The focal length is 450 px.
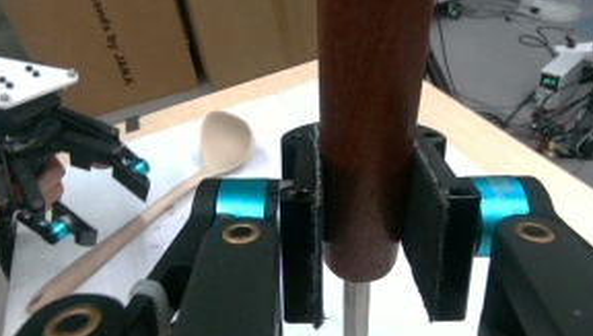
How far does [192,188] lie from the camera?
549mm

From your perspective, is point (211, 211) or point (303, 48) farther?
point (303, 48)

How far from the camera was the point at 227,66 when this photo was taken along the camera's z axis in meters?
2.05

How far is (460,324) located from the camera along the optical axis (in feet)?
1.18

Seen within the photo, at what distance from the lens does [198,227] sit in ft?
0.27

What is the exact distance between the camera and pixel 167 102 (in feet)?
6.79

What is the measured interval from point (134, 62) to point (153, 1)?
0.28 meters

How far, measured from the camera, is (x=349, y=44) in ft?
0.25

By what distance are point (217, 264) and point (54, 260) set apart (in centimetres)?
49.9

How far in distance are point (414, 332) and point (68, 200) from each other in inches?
17.17

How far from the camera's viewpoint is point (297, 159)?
0.09 metres

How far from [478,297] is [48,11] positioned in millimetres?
1903

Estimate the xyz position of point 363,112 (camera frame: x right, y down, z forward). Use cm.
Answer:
(1.2, -1.0, 8.2)

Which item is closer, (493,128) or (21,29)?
(493,128)

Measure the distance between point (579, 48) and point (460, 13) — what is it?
0.78 meters

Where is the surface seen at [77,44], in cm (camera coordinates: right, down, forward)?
(-90.3, -51.1, 184.5)

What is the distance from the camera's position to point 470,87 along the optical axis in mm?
1896

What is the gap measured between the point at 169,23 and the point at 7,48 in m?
1.16

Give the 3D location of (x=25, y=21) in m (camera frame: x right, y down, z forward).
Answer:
(-1.047, -0.566, 1.729)

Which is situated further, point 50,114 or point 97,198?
point 97,198

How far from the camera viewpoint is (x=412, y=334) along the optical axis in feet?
1.18

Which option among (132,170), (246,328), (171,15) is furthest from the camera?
(171,15)

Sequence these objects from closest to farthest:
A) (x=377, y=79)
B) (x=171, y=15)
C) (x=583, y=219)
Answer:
1. (x=377, y=79)
2. (x=583, y=219)
3. (x=171, y=15)
